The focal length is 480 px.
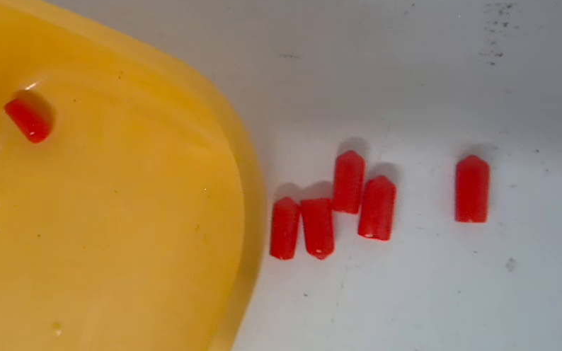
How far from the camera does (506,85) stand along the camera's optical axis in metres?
0.215

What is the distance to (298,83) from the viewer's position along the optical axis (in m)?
0.215

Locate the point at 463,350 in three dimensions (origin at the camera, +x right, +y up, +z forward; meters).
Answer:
(0.070, -0.065, 0.217)

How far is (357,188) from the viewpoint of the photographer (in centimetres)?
20.8

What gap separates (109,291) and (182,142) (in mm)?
73

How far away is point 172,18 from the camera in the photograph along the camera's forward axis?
0.214 meters

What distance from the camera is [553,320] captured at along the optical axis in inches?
8.52

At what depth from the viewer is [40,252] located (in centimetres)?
21.4

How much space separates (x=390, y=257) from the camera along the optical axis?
0.216 meters

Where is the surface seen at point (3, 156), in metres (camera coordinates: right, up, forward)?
(-0.137, 0.008, 0.213)

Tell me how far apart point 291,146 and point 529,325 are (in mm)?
113

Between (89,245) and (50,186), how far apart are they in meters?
0.033

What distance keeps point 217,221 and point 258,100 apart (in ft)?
0.175

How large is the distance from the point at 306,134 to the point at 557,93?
97 millimetres

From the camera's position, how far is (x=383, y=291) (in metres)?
0.216

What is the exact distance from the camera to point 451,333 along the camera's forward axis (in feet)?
0.711

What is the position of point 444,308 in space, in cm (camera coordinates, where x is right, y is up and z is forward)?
(6.3, -4.9, 21.6)
